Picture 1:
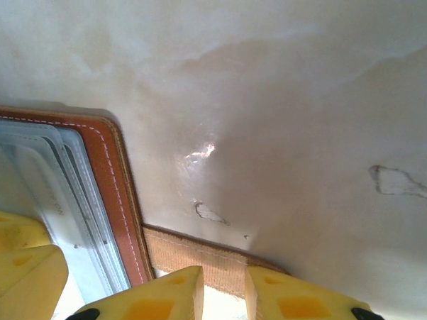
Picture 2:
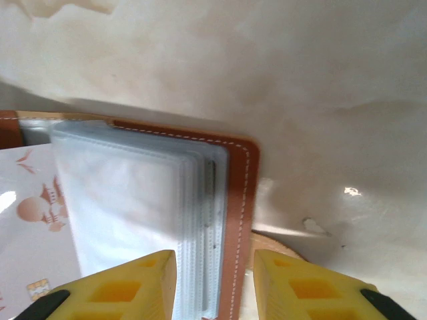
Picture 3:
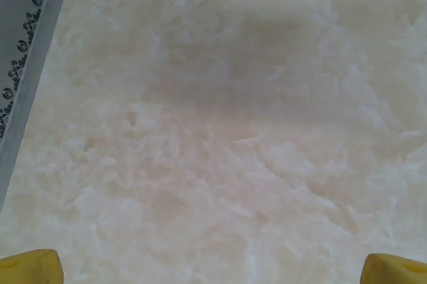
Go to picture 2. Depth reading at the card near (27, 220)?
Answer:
About 10.9 centimetres
